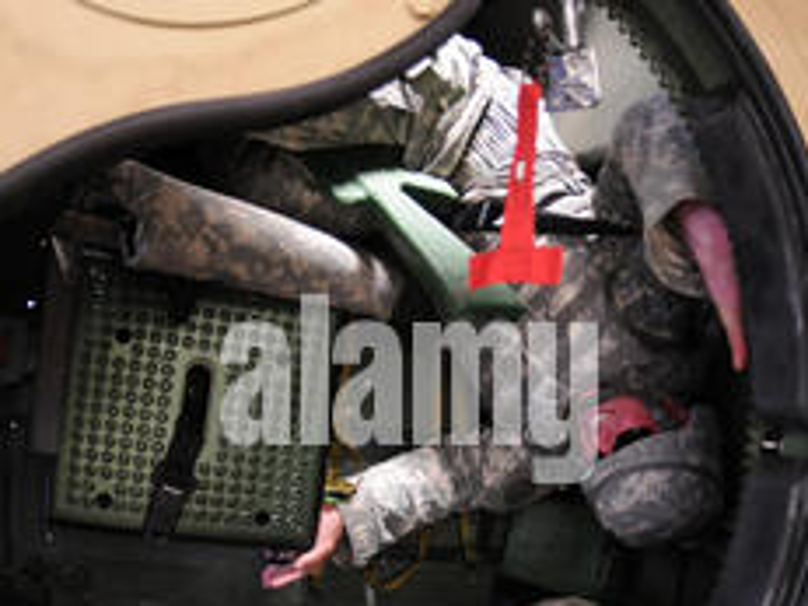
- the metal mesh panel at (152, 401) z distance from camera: 178.8 centimetres.
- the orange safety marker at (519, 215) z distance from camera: 162.2 centimetres.
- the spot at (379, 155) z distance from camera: 181.7 centimetres.
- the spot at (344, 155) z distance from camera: 179.7 centimetres.
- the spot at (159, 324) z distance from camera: 178.7 centimetres.
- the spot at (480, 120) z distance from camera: 190.7 centimetres.
